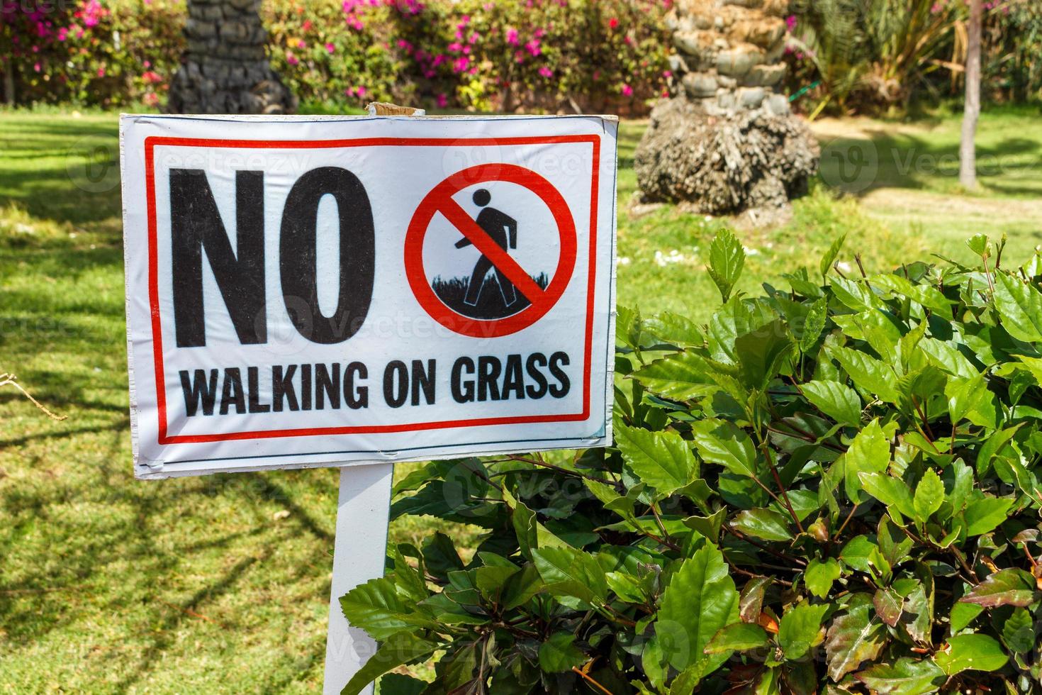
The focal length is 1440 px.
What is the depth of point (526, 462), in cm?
128.9
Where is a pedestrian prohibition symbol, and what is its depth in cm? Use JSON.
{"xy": [494, 262], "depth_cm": 127.5}
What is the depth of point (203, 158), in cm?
121.9
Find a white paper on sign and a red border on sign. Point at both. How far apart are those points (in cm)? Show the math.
White paper on sign: pixel (366, 286), depth: about 125.8 cm
Red border on sign: pixel (354, 142), depth: about 124.8 cm
Difference across the image: about 12.5 cm
Depth difference = 125.8 - 124.8 = 1.0 cm
Distance = sqrt(difference across the image^2 + depth difference^2) = sqrt(12.5^2 + 1.0^2) = 12.5 cm
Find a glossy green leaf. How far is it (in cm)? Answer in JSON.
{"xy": [697, 608], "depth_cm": 104.4}
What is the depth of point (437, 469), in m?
1.271
